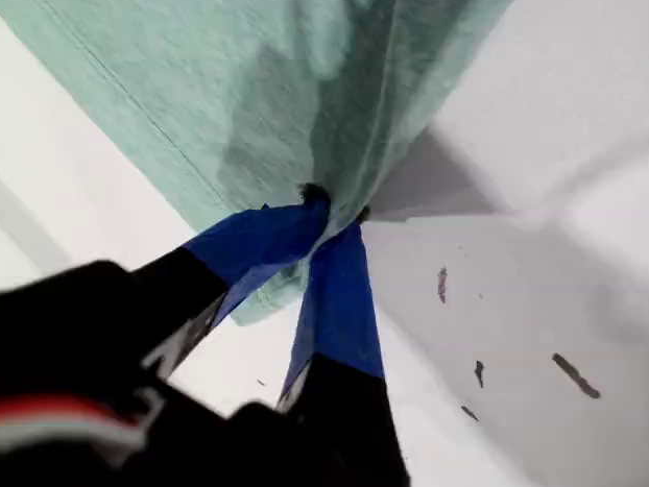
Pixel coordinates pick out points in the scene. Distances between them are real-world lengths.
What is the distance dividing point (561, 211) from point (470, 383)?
67 millimetres

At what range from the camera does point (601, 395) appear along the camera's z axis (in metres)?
0.14

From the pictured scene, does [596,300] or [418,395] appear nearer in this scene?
[596,300]

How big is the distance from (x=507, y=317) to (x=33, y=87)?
18.6cm

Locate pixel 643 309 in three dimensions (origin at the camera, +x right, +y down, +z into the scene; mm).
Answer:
(75, 16, 123)

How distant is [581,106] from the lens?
0.348 feet

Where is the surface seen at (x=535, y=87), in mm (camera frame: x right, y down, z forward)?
(44, -33, 108)

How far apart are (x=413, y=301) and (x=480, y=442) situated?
0.06 m

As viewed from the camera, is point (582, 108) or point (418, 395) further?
point (418, 395)

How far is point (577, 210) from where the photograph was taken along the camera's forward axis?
0.12m

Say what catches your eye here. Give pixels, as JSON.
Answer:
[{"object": "shirt", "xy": [250, 86]}]

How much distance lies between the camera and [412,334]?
16.2 cm

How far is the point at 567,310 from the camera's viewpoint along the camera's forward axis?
13.3 cm

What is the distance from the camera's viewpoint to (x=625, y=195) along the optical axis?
0.366 ft

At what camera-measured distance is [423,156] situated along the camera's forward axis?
12.8 cm

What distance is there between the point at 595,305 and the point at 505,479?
0.08m

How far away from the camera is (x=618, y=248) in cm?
11.8
